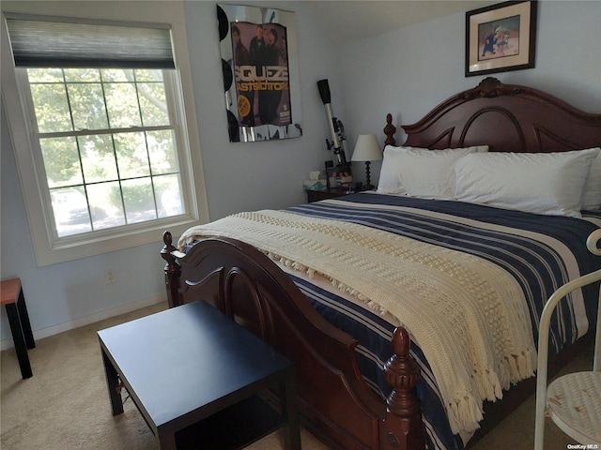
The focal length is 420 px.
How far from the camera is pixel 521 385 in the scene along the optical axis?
1624mm

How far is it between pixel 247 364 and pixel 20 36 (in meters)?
2.45

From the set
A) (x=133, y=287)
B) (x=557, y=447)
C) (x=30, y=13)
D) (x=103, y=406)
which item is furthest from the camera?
(x=133, y=287)

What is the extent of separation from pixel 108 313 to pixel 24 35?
1874mm

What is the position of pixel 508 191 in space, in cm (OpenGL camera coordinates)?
(118, 19, -239)

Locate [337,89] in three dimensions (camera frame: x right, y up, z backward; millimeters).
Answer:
(359, 1312, -4074)

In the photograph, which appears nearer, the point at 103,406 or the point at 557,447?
the point at 557,447

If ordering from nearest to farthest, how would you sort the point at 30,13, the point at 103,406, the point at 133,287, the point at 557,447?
the point at 557,447, the point at 103,406, the point at 30,13, the point at 133,287

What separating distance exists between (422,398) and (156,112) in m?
2.75

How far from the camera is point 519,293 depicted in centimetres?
153

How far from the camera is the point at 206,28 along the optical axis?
10.5 feet

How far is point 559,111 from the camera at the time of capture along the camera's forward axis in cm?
257

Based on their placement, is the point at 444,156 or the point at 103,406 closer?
the point at 103,406

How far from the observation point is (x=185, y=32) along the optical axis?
122 inches

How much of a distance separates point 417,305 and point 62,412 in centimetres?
182

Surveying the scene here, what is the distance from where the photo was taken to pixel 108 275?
3010 millimetres

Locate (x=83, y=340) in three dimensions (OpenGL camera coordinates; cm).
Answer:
(-142, -76, -275)

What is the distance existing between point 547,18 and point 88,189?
321 centimetres

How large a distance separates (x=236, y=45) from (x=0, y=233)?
2.13 metres

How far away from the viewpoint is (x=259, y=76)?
3.49 meters

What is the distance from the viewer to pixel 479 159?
8.54 ft

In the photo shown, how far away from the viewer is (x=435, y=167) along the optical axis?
112 inches

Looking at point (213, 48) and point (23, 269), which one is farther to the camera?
point (213, 48)
